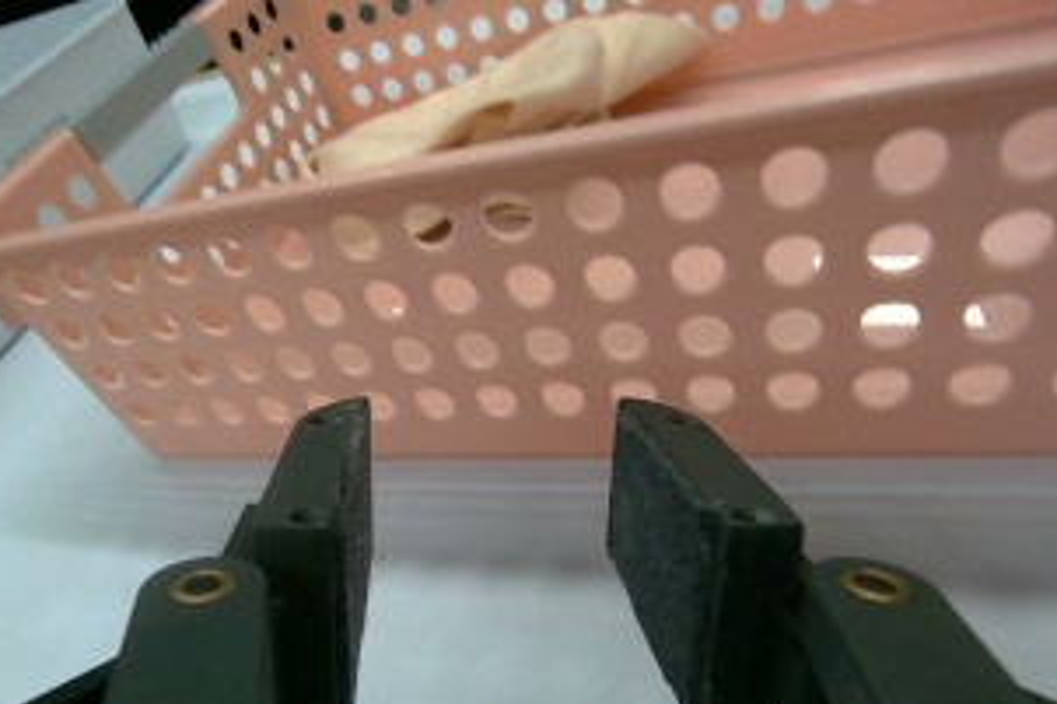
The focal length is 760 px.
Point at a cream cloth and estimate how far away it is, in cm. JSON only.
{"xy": [596, 57], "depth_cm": 25.3}
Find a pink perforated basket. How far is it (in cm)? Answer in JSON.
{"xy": [845, 253], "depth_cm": 12.0}
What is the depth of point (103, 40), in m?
0.360
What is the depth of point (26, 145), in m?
0.323
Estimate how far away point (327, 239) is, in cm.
14.5
